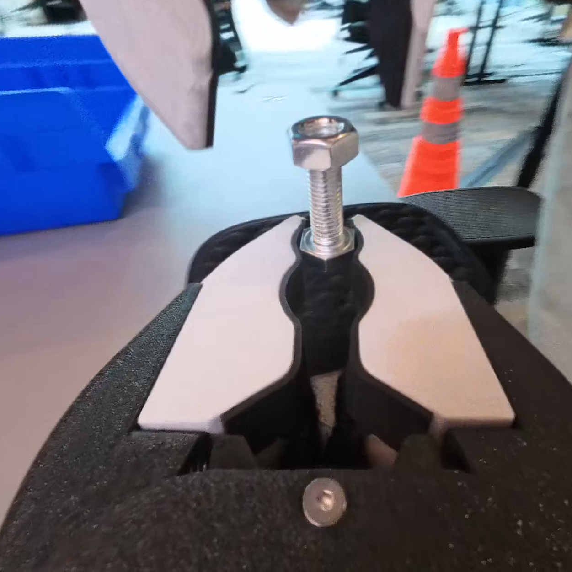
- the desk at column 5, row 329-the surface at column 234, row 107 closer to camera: the desk at column 5, row 329
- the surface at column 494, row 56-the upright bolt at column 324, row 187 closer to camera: the upright bolt at column 324, row 187
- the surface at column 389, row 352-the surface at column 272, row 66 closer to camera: the surface at column 389, row 352
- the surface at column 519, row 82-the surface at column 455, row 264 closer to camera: the surface at column 455, row 264
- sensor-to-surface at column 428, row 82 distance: 272.9cm
